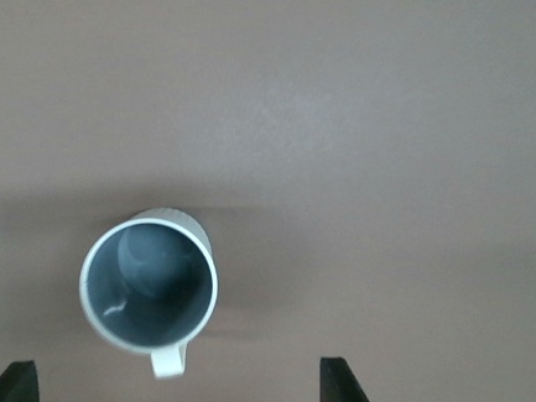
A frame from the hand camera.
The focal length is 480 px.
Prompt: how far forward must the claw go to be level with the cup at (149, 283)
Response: 8.4 in

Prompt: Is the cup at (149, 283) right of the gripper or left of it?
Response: left

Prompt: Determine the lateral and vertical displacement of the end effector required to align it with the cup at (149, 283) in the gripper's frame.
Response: left 1.4 in; down 1.4 in

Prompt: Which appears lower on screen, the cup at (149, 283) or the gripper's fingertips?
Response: the gripper's fingertips

